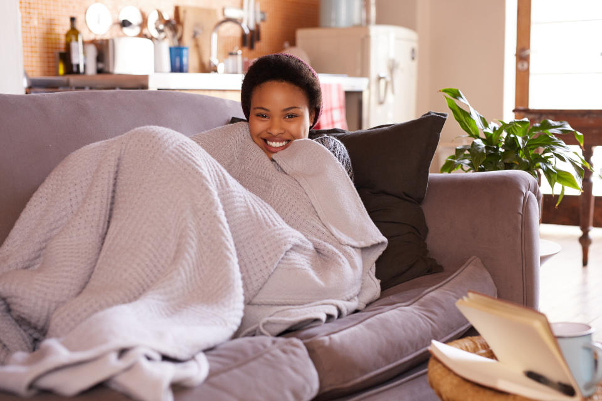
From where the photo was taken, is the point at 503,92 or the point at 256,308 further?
the point at 503,92

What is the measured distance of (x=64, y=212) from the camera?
53.5 inches

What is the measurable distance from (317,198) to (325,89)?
2407mm

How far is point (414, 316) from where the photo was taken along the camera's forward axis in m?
1.44

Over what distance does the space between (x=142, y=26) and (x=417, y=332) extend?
119 inches

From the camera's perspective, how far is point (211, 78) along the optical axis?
3.36 meters

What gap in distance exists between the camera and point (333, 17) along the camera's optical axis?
469 cm

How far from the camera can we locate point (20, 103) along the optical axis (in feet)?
5.09

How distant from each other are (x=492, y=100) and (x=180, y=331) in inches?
170

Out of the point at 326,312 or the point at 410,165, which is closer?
the point at 326,312

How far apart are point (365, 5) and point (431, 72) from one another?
0.83 m

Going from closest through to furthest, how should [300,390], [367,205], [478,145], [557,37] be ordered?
[300,390], [367,205], [478,145], [557,37]

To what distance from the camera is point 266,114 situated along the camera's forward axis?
1872 mm

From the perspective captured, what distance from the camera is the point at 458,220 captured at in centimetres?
178

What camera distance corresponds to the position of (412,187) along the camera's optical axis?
1801mm

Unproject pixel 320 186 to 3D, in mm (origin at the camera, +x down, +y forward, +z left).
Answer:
(-34, 1626, -46)

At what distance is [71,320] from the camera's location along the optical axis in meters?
1.11

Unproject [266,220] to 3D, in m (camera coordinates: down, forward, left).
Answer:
(0.04, 1.40, 0.07)

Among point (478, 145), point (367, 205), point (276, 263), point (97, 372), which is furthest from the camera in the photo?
point (478, 145)

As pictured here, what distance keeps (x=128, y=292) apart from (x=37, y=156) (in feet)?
1.71

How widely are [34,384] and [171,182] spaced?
48 cm

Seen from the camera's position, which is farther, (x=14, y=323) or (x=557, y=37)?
(x=557, y=37)

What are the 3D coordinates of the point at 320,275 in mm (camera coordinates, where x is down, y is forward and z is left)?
(158, 1411, -42)
